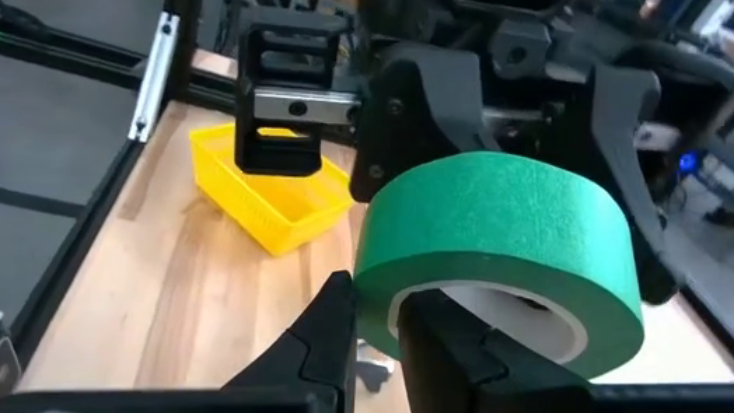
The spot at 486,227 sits 8.8 centimetres from the camera.
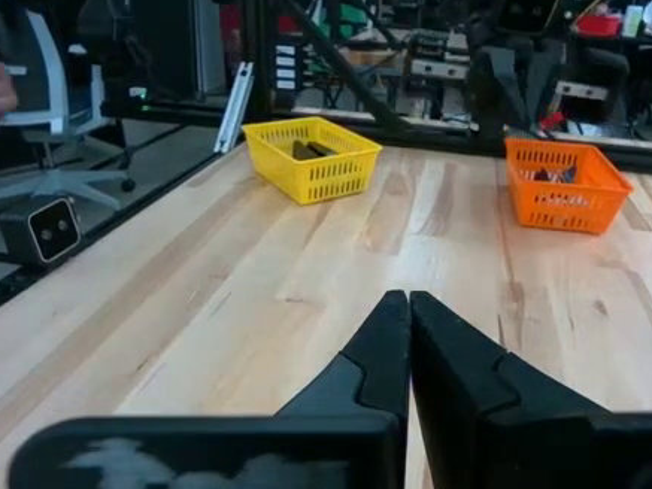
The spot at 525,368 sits 6.9 centimetres from the camera.
